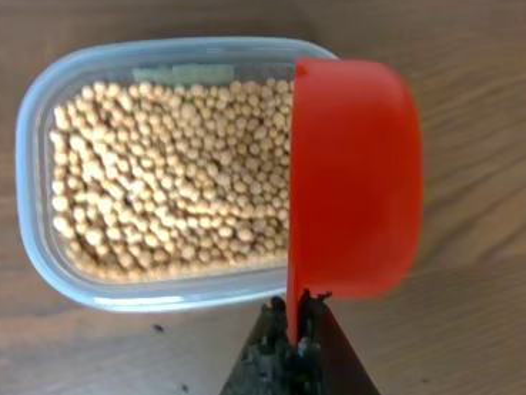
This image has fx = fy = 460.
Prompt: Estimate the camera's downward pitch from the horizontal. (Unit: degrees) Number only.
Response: 78

